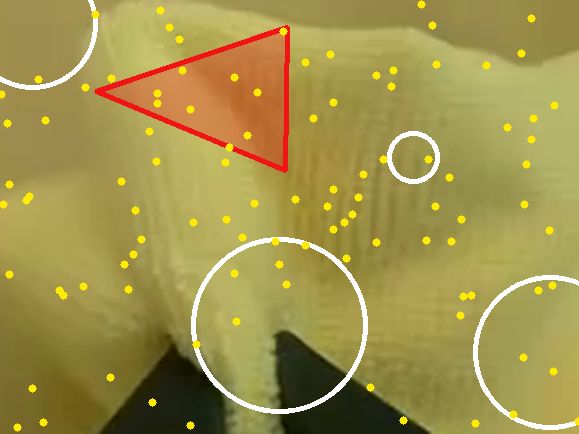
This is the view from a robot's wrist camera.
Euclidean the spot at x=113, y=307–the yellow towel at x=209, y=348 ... 2.3 cm
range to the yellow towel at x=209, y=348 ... 9.3 cm
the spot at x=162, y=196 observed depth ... 10.6 cm
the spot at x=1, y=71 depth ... 17.8 cm
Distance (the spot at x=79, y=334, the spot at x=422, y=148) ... 5.1 cm
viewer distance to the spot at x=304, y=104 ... 11.9 cm
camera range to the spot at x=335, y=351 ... 11.9 cm
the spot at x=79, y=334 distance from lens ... 11.6 cm
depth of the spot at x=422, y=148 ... 12.1 cm
